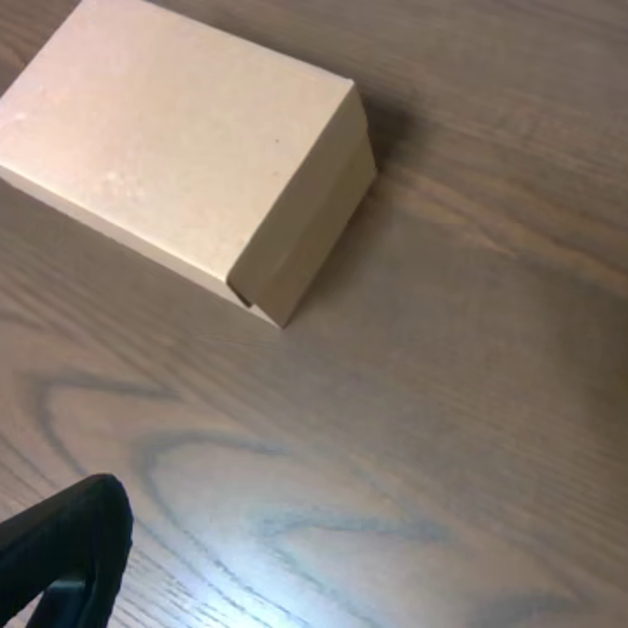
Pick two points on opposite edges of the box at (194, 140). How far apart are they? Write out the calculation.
Actual span ≈ 21.2 cm
Edges: (36, 56), (345, 221)
Span in pixels = √((345 - 36)² + (221 - 56)²) = 350 px
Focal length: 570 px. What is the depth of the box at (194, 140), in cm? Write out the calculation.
Depth = focal length × actual span / span in pixels = 570 × 21.2 / 350 = 34.5 cm
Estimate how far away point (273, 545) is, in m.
0.341
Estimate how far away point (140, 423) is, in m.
0.373
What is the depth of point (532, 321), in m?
0.365
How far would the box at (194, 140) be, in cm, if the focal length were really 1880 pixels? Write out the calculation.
Depth = focal length × actual span / span in pixels = 1880 × 21.2 / 350 = 113.9 cm
